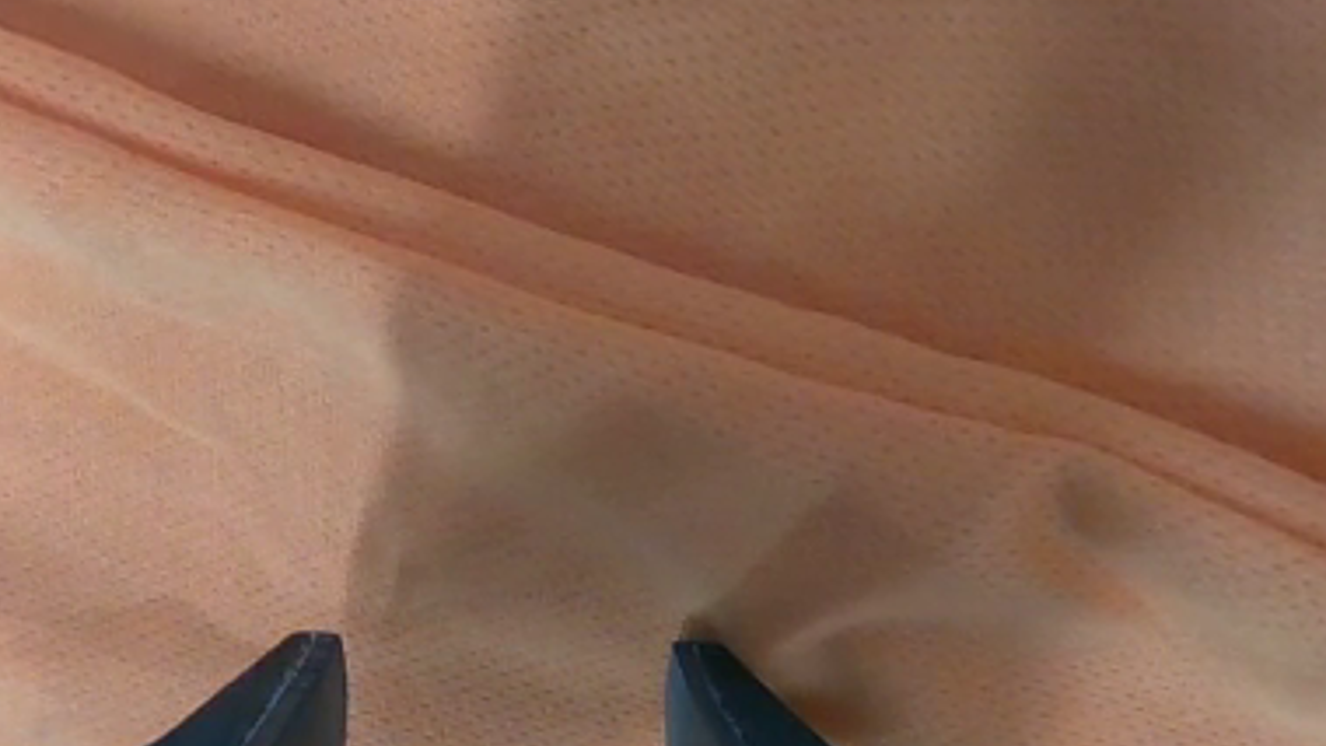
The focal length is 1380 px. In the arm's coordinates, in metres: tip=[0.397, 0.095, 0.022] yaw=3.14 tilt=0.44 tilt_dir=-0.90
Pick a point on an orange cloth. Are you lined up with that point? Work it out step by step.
Orange cloth: at (624, 120)
Going straight down, the gripper lands at: (520, 623)
Error right in the image ≈ 0.009 m
Error up in the image ≈ 0.058 m
Image right, in the arm's axes = (cos(yaw), sin(yaw)) = (cos(3.14), sin(3.14)) = (-1.000, 0.002)
Image up, in the arm's axes = (-sin(yaw), cos(yaw)) = (-0.002, -1.000)
Move = error right · image right + error up · image up = 0.009 · (-1.000, 0.002) + 0.058 · (-0.002, -1.000) = (-0.009, -0.058) m
New position = tip + move = (0.397, 0.095) + (-0.009, -0.058) = (0.388, 0.037) m
Length of the move = √((-0.009)² + (-0.058)²) = 0.059 m
Lined up (within 0.02 m)? 0.059 ≥ 0.02, so no
